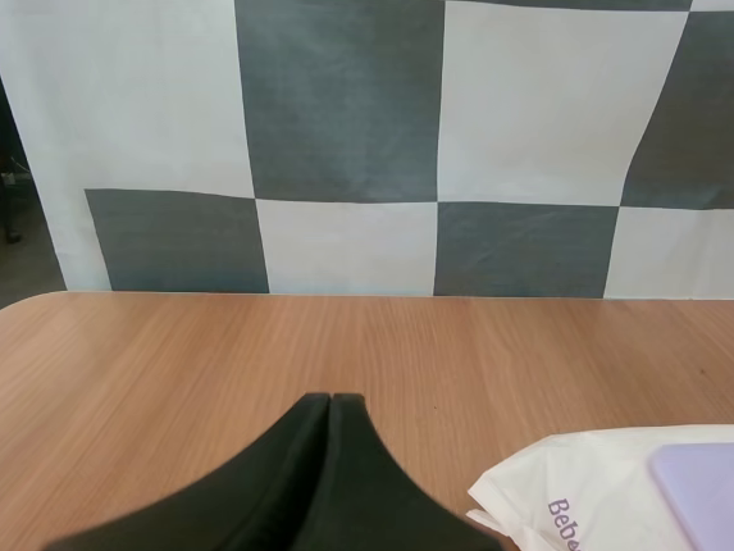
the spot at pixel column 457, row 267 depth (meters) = 0.43
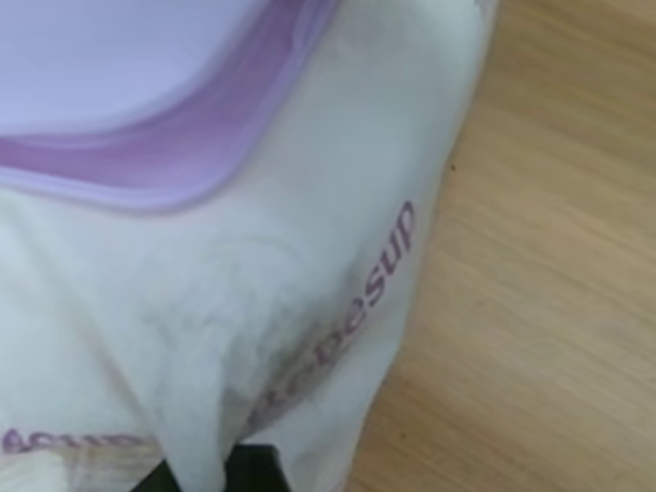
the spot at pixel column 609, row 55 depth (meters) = 0.26
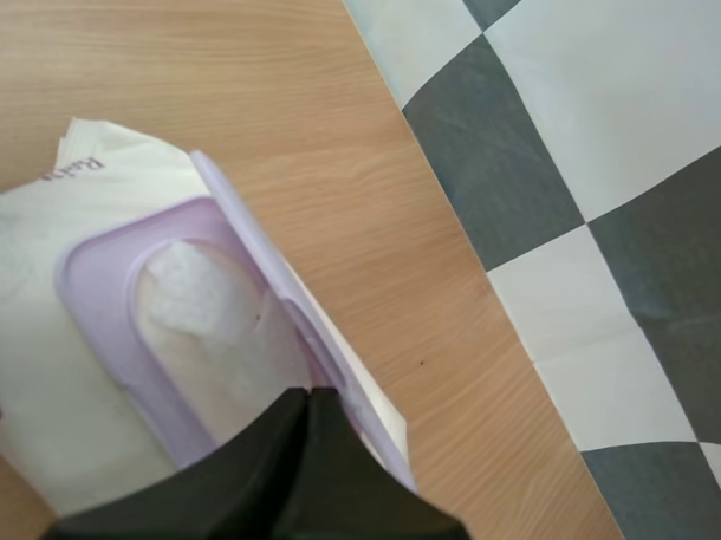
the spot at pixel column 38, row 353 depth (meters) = 0.13
